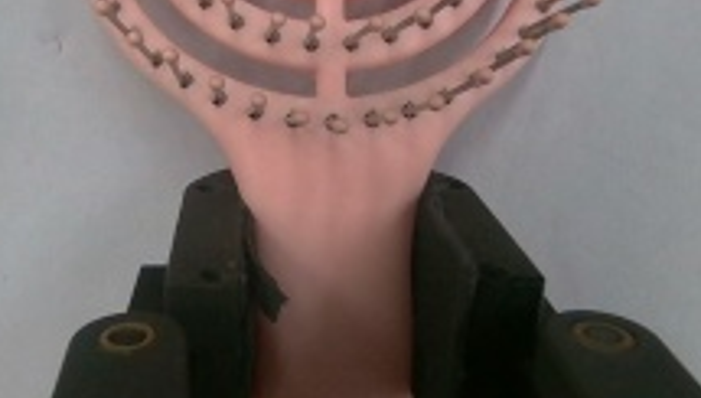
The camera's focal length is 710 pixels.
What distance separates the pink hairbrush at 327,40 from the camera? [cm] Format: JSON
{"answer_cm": 8.3}

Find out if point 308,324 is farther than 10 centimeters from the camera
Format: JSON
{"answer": false}

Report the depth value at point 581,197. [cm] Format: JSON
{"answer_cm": 11.7}

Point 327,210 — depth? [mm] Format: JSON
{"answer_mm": 85}

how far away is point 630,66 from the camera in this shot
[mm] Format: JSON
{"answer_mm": 117}

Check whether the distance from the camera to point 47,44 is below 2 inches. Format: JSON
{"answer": false}

